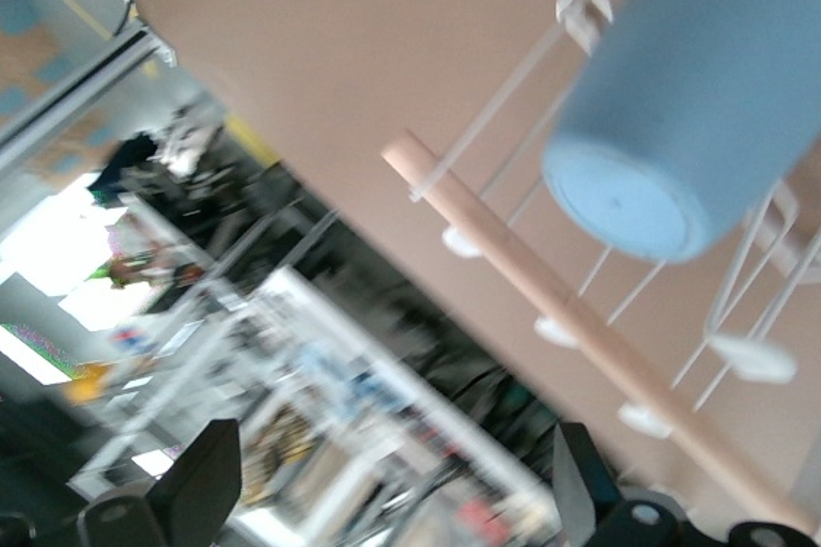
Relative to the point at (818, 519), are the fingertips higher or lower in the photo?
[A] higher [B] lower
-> A
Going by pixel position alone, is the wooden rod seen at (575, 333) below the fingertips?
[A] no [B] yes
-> A
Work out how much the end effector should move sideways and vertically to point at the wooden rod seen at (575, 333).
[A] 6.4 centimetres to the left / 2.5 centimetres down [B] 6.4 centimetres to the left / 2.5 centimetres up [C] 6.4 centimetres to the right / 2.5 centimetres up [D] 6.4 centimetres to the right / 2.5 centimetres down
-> C
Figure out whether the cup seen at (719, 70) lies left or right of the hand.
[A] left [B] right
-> B
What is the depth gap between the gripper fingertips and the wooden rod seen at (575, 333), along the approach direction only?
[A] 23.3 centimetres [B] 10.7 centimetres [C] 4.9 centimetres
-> C
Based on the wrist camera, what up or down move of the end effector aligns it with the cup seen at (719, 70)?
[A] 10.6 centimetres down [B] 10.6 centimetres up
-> B
